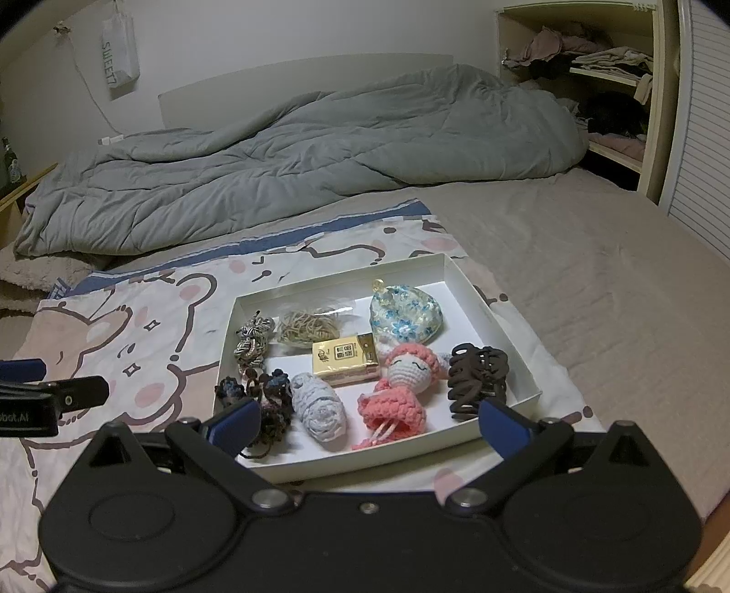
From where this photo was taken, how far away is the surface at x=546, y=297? 49.2 centimetres.
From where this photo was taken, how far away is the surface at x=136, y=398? 38.2 centimetres.
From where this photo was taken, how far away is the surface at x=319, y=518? 5.0 centimetres.
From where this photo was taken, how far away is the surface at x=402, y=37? 99.4 centimetres.
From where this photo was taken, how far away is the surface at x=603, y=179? 84.1 centimetres.
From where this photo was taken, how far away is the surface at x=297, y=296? 48.4 centimetres.
